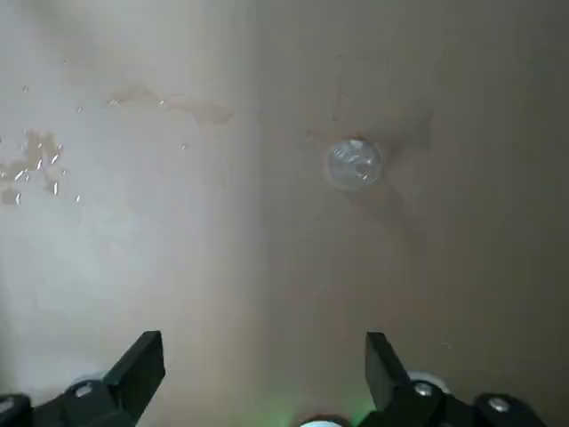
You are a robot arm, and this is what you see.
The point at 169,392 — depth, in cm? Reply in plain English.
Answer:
From where the picture was taken, the point at 169,392 is about 68 cm away.
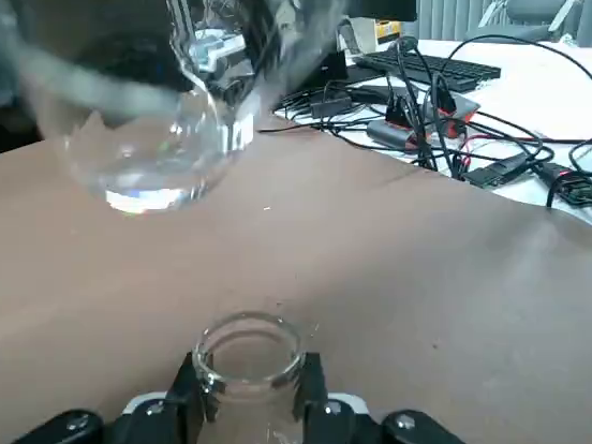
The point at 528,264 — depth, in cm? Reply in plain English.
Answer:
From where the picture was taken, the point at 528,264 is about 39 cm away.
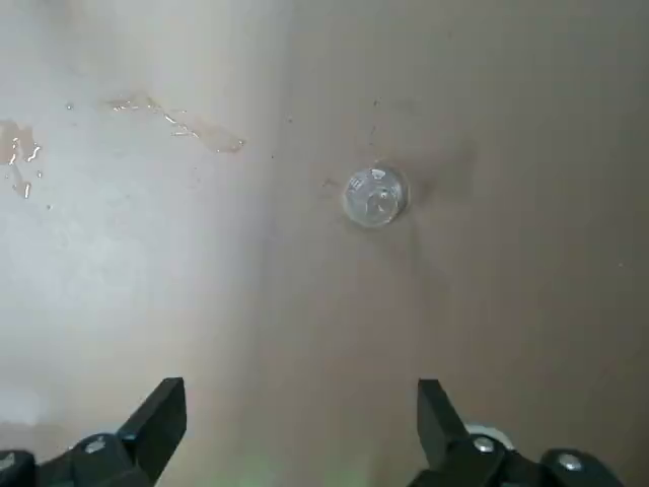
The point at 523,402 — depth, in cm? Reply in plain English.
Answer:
From where the picture was taken, the point at 523,402 is about 62 cm away.
